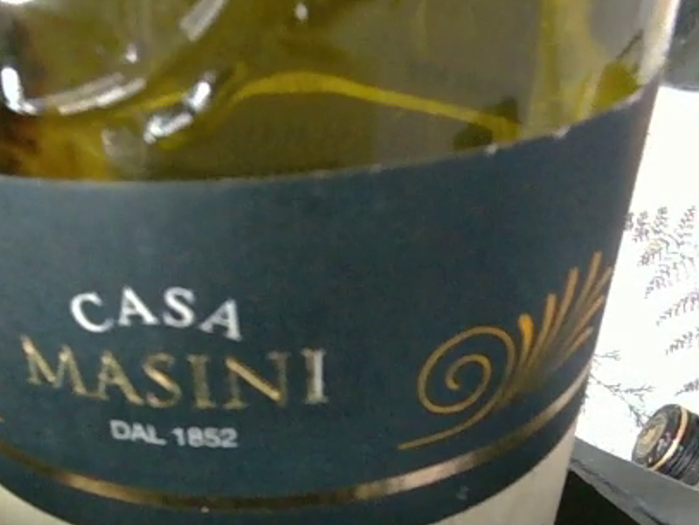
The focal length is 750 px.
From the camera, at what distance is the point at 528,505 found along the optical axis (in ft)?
0.242

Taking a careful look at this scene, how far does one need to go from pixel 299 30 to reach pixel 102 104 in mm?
13

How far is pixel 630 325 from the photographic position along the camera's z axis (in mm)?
343

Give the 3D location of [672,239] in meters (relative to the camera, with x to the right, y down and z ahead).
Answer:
(0.142, -0.010, 0.350)

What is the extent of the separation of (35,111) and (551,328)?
0.141 ft

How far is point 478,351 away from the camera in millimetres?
58

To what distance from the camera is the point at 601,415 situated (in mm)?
335

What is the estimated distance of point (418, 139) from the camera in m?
0.050

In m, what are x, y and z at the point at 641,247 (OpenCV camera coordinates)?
(0.128, -0.006, 0.350)

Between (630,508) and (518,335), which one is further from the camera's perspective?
(630,508)

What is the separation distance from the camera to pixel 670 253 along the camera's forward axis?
34.9 centimetres

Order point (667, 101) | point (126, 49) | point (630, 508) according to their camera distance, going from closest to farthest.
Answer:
point (126, 49)
point (630, 508)
point (667, 101)

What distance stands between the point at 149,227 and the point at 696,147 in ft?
1.165

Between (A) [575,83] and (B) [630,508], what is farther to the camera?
(B) [630,508]

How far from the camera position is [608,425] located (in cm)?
33.4

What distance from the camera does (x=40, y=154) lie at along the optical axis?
0.160 feet

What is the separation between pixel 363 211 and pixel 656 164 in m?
0.338

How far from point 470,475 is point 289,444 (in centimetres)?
1.8

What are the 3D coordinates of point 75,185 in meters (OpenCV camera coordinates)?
(-0.018, -0.005, 0.049)

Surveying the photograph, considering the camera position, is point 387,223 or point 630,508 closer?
point 387,223

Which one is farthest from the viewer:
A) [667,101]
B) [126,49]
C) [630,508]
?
[667,101]

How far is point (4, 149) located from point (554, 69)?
3.8cm

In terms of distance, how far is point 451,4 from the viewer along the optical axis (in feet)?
0.158
